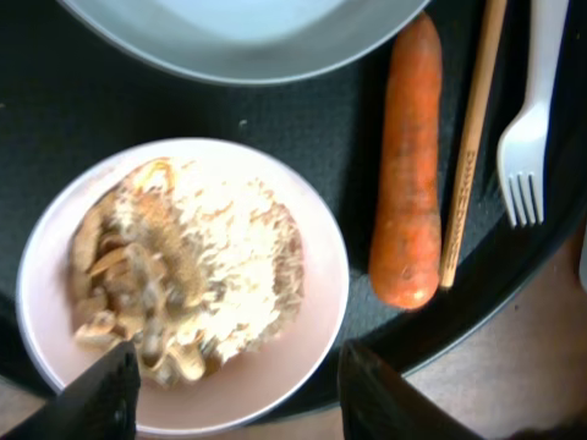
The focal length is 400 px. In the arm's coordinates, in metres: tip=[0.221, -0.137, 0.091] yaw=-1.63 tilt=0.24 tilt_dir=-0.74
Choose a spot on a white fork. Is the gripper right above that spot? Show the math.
White fork: at (525, 136)
Going straight down, the gripper lands at: (214, 260)
Offset right in the image ≈ 0.154 m
Offset up in the image ≈ 0.047 m
Image right, in the arm's axes = (cos(yaw), sin(yaw)) = (cos(-1.63), sin(-1.63)) = (-0.059, -0.998)
Image up, in the arm's axes = (-sin(yaw), cos(yaw)) = (0.998, -0.059)
Move = offset right × image right + offset up × image up = 0.154 × (-0.059, -0.998) + 0.047 × (0.998, -0.059) = (0.038, -0.156) m
New position = tip + move = (0.221, -0.137) + (0.038, -0.156) = (0.259, -0.293) m
Distance to move = √(0.038² + (-0.156)²) = 0.161 m
Lined up (within 0.02 m)? 0.161 ≥ 0.02, so no
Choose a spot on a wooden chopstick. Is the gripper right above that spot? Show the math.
Wooden chopstick: at (483, 65)
Going straight down, the gripper lands at: (214, 260)
Offset right in the image ≈ 0.128 m
Offset up in the image ≈ 0.080 m
Image right, in the arm's axes = (cos(yaw), sin(yaw)) = (cos(-1.63), sin(-1.63)) = (-0.059, -0.998)
Image up, in the arm's axes = (-sin(yaw), cos(yaw)) = (0.998, -0.059)
Move = offset right × image right + offset up × image up = 0.128 × (-0.059, -0.998) + 0.080 × (0.998, -0.059) = (0.072, -0.132) m
New position = tip + move = (0.221, -0.137) + (0.072, -0.132) = (0.293, -0.269) m
Distance to move = √(0.072² + (-0.132)²) = 0.150 m
Lined up (within 0.02 m)? 0.150 ≥ 0.02, so no
